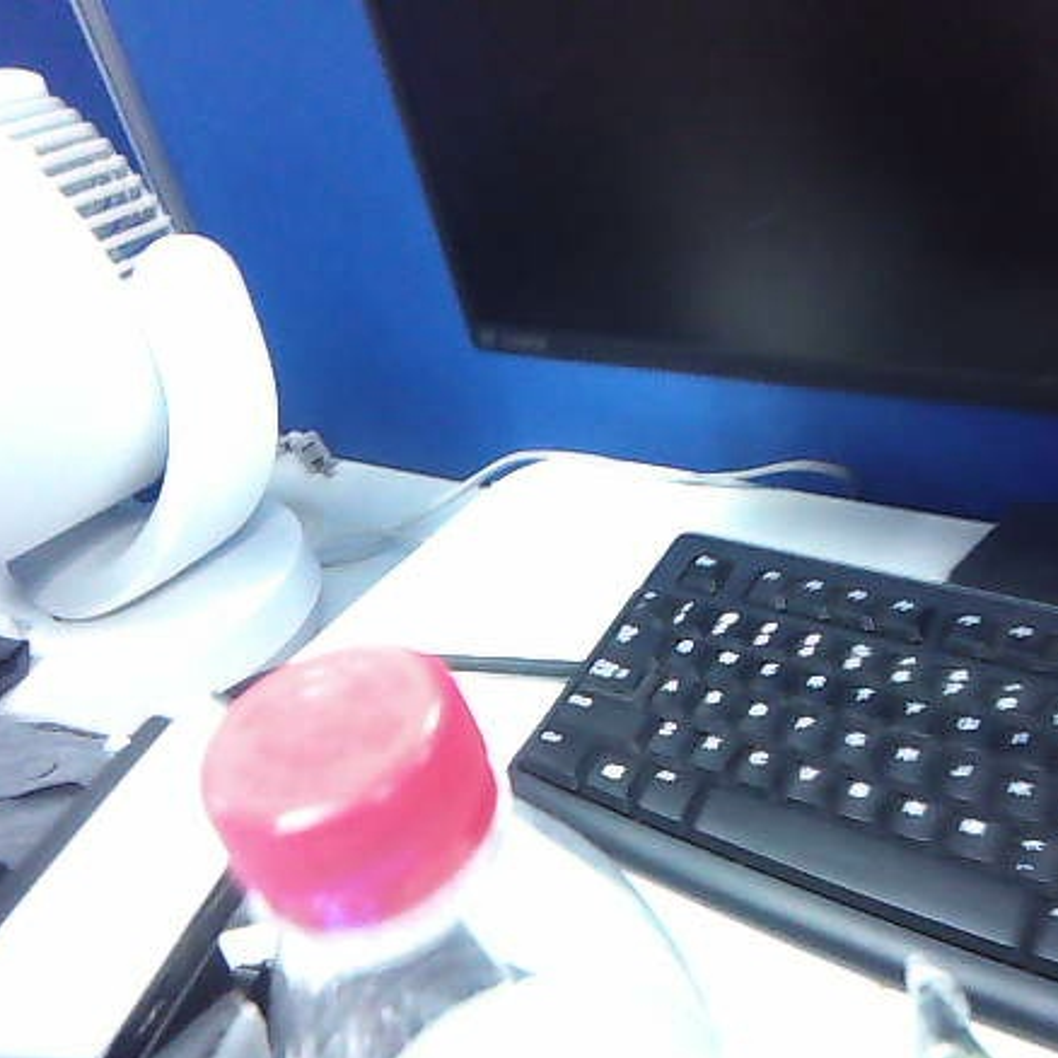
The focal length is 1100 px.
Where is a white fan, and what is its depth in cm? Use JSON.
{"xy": [83, 361], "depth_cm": 46.8}
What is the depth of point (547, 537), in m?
0.57
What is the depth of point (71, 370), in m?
0.46
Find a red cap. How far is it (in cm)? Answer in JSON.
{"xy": [399, 779], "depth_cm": 11.5}
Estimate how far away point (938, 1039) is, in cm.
9.2
